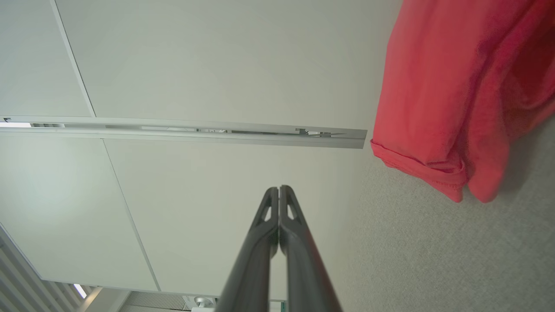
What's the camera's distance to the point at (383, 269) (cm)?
roughly 32.1 cm
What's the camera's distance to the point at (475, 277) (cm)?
roughly 17.1 cm
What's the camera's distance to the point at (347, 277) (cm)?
roughly 49.4 cm
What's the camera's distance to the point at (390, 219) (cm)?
roughly 31.0 cm
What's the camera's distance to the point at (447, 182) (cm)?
roughly 17.1 cm
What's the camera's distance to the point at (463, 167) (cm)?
roughly 15.8 cm
